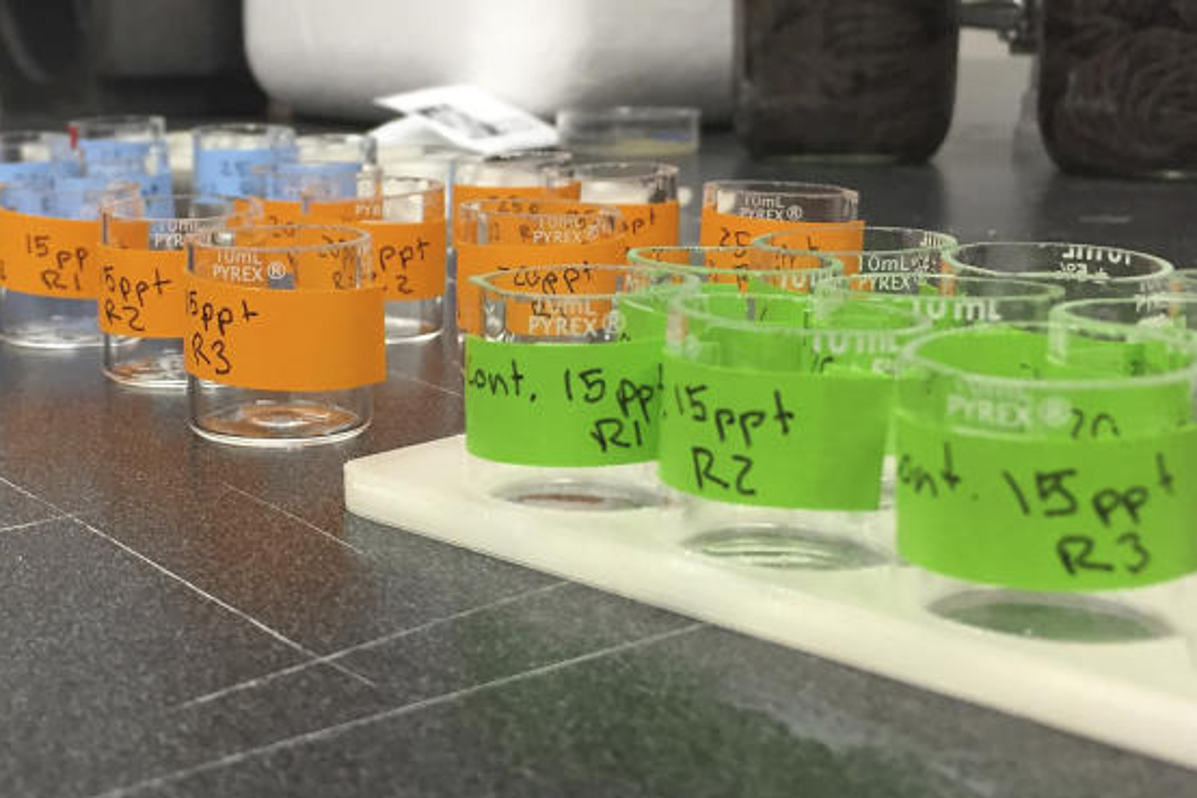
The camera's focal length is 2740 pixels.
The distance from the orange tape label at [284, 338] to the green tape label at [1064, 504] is 96 mm.
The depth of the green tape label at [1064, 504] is 248 mm.
